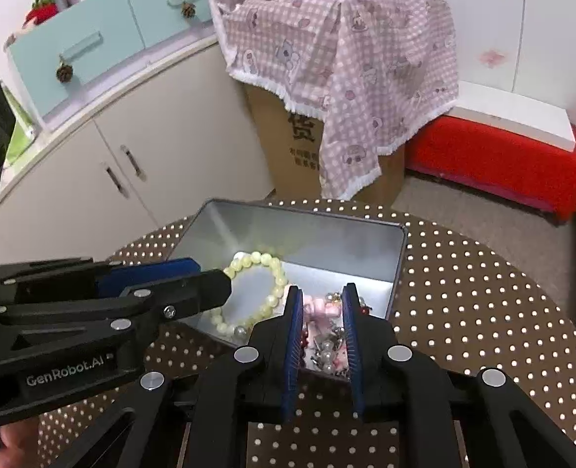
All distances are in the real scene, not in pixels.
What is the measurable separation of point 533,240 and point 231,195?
1213mm

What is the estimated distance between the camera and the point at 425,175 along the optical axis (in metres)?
1.287

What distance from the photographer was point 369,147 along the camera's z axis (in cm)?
74.9

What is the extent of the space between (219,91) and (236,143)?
20.9cm

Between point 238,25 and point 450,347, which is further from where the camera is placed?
point 238,25

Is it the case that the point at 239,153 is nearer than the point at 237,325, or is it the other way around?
the point at 237,325

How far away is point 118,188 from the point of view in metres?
0.751

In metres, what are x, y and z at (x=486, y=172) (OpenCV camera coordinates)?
(0.773, -0.240, 0.997)

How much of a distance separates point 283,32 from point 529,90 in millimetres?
1078

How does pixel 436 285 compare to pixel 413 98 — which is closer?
pixel 436 285

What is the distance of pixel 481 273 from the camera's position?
0.657 ft

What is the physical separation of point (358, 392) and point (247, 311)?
0.169 m

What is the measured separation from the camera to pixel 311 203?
11.61 inches

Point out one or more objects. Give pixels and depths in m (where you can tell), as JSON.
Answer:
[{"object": "small pink ornament", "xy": [317, 308], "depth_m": 0.216}, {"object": "yellow bracelet", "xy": [270, 264]}]

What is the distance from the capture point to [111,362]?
0.071 m

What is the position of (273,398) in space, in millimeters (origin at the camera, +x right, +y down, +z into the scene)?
(-4, 41, 69)

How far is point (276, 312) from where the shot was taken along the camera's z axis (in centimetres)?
22.3

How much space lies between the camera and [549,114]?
2.656 ft
